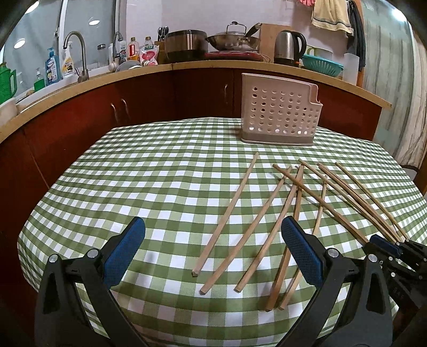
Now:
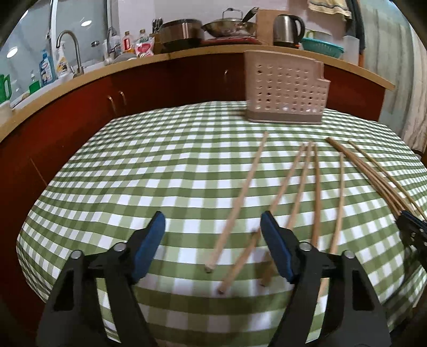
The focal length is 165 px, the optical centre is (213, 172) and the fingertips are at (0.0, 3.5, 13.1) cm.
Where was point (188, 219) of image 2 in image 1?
[180, 231]
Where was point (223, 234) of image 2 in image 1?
[208, 246]
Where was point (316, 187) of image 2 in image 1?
[296, 209]
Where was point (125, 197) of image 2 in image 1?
[126, 208]
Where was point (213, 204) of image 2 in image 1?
[202, 220]
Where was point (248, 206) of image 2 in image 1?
[232, 223]
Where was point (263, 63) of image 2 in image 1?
[258, 86]
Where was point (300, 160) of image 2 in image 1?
[285, 182]
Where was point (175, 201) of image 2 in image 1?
[169, 214]
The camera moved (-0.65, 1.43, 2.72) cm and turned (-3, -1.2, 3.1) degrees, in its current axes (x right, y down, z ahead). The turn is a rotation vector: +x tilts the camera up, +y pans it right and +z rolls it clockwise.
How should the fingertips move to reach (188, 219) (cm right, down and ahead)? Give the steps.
Match in image 1: (180, 231)
Lens distortion: small
Corrected for the turn = (180, 231) rotated by (3, 1.2, -3.1) degrees = (187, 223)
Shift in y = 223 - 219 = 4 px, too small to triangulate
Estimated depth ~ 15.3 cm
Right of the camera ~ -2.4 cm
Down from the camera ~ 4.5 cm
From the fingertips = (right, down, depth) - fingertips = (-2.4, 4.5, 15.3) - (0.0, 3.5, 13.1) = (-2.4, 1.0, 2.2) cm
Between the fingers? no
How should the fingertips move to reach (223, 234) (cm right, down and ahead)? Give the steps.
Match in image 1: (208, 246)
Lens distortion: small
Corrected for the turn = (208, 246) rotated by (3, 1.2, -3.1) degrees = (215, 236)
Shift in x = 215 - 223 = -8 px, too small to triangulate
Estimated depth ~ 13.8 cm
Right of the camera ~ 0.9 cm
Down from the camera ~ 5.5 cm
From the fingertips = (right, down, depth) - fingertips = (0.9, 5.5, 13.8) - (0.0, 3.5, 13.1) = (0.9, 2.0, 0.7) cm
Between the fingers? no
